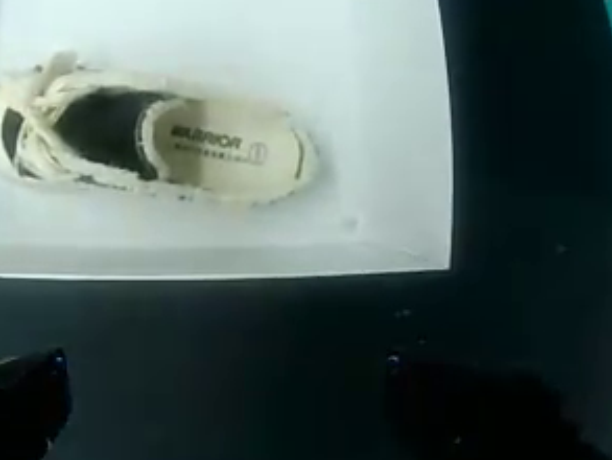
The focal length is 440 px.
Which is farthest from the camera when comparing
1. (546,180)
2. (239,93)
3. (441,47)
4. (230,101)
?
(546,180)

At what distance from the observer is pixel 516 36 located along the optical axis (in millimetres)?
384

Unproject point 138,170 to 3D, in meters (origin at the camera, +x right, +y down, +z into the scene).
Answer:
(-0.100, -0.036, 0.251)

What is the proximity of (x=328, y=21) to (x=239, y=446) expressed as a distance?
374 millimetres

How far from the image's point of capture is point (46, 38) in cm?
29.7

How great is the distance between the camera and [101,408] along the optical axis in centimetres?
32.7

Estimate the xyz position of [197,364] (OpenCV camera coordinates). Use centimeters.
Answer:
(-8.6, 11.1, 34.1)

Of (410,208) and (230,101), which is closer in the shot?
(410,208)

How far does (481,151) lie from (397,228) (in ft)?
0.492

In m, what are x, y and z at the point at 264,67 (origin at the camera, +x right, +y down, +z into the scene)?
(-0.031, -0.129, 0.335)

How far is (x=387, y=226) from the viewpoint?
31.3cm

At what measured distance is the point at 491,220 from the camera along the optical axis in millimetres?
386

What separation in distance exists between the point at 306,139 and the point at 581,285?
34.9 centimetres

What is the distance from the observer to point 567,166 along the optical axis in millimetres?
403

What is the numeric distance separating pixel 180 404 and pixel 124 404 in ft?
0.160

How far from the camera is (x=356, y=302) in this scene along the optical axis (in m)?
0.363

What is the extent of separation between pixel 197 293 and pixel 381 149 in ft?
0.587

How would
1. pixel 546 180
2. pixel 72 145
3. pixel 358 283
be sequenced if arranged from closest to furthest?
pixel 72 145
pixel 358 283
pixel 546 180

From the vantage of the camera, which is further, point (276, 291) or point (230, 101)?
point (276, 291)

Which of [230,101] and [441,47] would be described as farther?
[230,101]

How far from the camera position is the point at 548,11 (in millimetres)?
393

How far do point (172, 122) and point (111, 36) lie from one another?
0.325 feet

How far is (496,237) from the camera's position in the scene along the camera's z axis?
388mm
